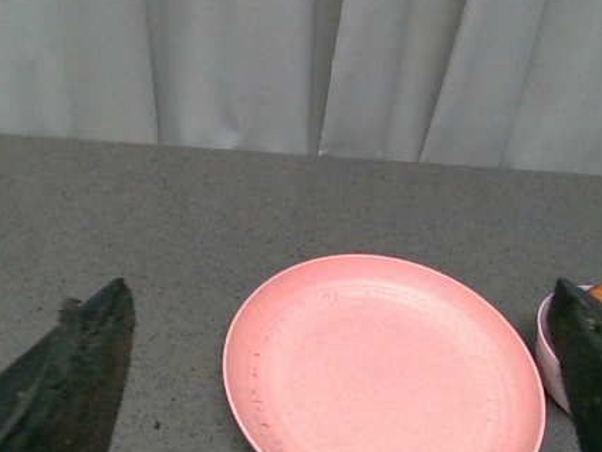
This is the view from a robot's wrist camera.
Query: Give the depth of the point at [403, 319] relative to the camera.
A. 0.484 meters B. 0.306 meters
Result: A.
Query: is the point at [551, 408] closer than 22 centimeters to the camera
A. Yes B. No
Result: B.
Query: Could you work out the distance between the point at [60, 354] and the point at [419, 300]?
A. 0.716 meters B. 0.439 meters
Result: B.
